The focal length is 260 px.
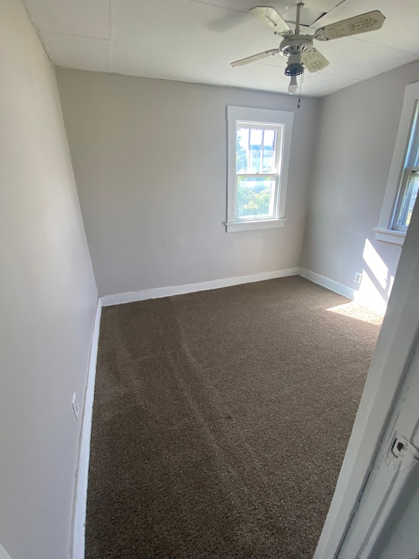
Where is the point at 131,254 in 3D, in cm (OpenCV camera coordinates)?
(-91, -29, 299)

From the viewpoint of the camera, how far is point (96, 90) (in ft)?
7.86

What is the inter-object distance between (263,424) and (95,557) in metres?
1.00

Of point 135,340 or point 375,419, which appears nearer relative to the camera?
point 375,419

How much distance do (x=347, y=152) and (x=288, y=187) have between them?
2.48ft

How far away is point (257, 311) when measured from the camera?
291cm

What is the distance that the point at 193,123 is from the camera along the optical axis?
2.78m

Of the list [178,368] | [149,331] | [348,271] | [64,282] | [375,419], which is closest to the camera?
[375,419]

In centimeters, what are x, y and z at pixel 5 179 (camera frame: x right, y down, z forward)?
(-75, -37, 94)

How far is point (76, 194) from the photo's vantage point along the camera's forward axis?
2.51 m

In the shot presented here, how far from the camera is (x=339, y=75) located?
248 cm

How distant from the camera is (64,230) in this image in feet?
5.86

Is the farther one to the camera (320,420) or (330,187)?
(330,187)

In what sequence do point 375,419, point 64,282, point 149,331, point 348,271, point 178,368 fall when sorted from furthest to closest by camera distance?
point 348,271 > point 149,331 > point 178,368 > point 64,282 > point 375,419

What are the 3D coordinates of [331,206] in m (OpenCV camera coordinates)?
(1.56, -0.93, 3.26)

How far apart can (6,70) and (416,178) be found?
3.13 meters

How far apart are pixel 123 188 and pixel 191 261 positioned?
1147mm

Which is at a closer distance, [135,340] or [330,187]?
[135,340]

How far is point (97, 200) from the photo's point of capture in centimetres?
268

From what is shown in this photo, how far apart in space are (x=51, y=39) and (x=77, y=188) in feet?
3.64

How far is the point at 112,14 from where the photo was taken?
155 cm

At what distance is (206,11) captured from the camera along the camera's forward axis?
4.98 feet

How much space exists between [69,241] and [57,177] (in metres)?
0.45
